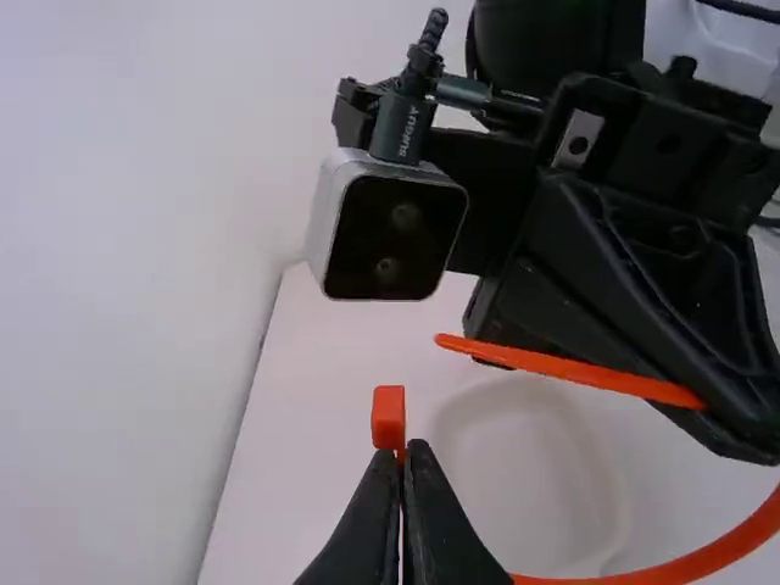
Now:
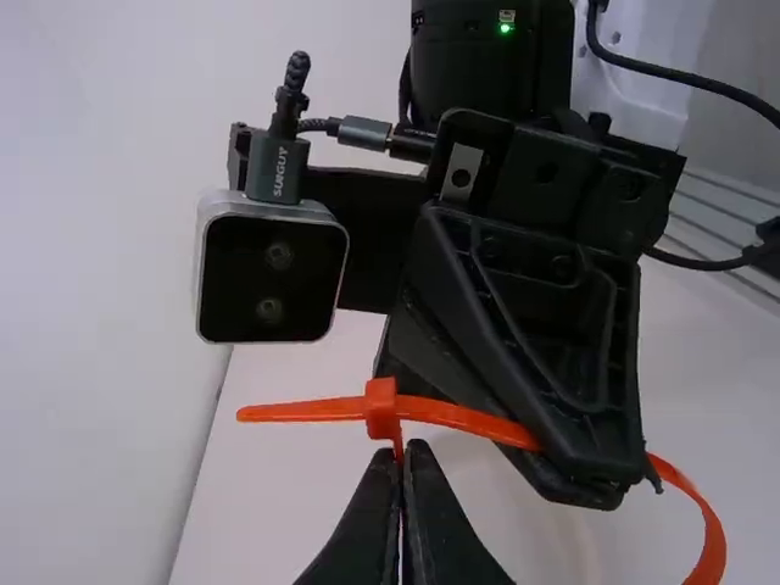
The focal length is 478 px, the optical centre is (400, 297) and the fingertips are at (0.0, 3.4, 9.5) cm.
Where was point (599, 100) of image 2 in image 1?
[677, 41]
